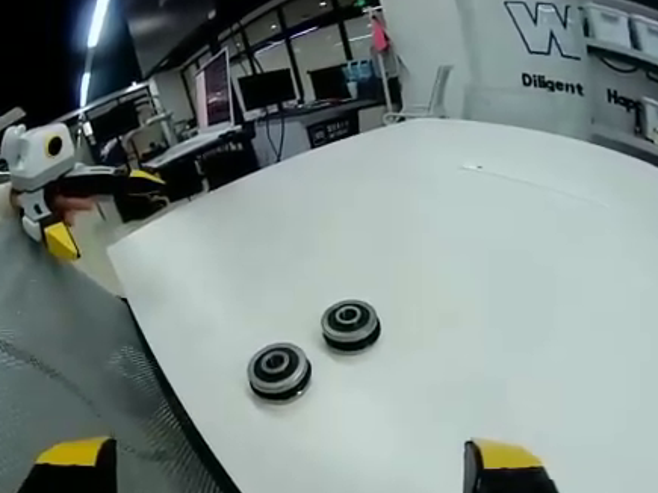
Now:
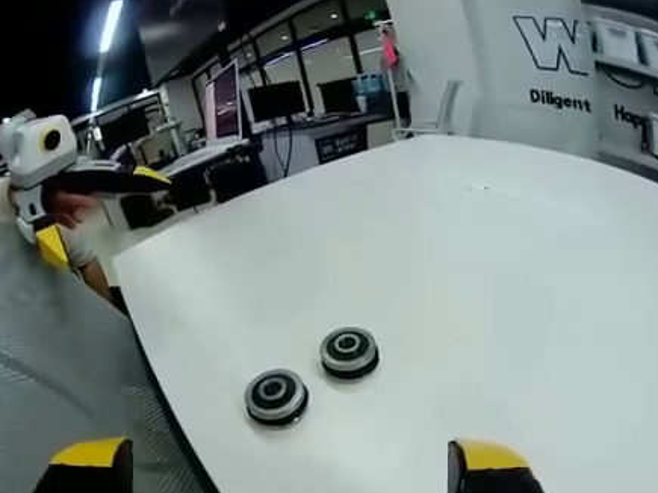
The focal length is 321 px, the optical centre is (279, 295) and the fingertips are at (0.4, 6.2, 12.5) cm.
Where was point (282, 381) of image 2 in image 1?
[284, 355]
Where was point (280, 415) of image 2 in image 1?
[283, 388]
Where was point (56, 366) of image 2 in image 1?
[54, 352]
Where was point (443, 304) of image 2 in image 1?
[441, 278]
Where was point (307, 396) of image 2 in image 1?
[310, 369]
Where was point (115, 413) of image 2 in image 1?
[113, 398]
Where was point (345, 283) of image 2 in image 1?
[343, 259]
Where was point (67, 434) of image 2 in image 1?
[65, 419]
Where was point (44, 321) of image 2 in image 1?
[42, 308]
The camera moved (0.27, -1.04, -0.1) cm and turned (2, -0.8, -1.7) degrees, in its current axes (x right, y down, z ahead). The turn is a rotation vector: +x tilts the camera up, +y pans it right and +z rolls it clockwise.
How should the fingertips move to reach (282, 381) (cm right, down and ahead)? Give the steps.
Match in image 1: (284, 355)
Lens distortion: too large to triangulate
Depth by eye ≈ 21.5 cm
Right of the camera ≈ 0.2 cm
Down from the camera ≈ 6.0 cm
Offset = (right, down, depth) - fingertips = (0.2, 6.0, 21.5) - (0.4, 6.2, 12.5) = (-0.2, -0.2, 9.0) cm
Between the fingers? no
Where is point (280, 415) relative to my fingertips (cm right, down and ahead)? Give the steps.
Match in image 1: (283, 388)
Lens distortion: too large to triangulate
Depth by eye ≈ 19.9 cm
Right of the camera ≈ 0.0 cm
Down from the camera ≈ 7.9 cm
Offset = (right, down, depth) - fingertips = (0.0, 7.9, 19.9) - (0.4, 6.2, 12.5) = (-0.4, 1.7, 7.4) cm
Between the fingers? no
